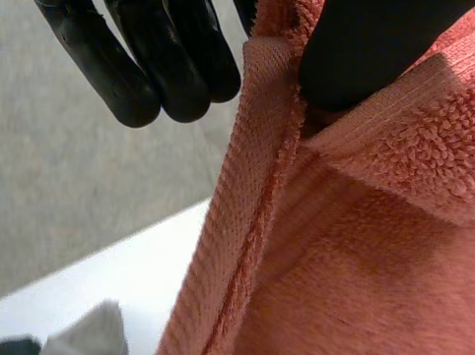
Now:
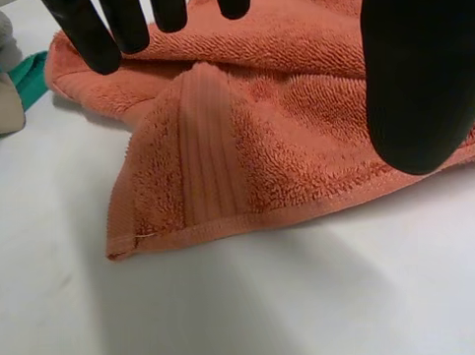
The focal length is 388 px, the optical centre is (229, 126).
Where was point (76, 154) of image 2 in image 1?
out of view
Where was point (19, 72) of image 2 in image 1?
out of view
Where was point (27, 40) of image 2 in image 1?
[132, 323]
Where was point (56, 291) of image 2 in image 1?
out of view
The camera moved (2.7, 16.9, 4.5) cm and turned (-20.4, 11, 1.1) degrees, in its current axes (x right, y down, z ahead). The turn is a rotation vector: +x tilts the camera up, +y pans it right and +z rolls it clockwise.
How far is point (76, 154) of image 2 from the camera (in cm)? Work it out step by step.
Same point in image 1: out of view, so can't triangulate
Depth by eye ≈ 25.7 cm
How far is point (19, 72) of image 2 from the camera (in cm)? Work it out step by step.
Same point in image 1: out of view, so can't triangulate
Depth by eye ≈ 35.2 cm
